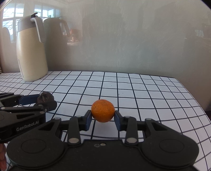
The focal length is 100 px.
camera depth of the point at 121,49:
375 mm.
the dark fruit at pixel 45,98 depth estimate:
173 mm.
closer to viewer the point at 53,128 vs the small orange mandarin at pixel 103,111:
The point at 53,128.
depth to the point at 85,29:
344 mm.
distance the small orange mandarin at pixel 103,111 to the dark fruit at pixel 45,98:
123 mm.
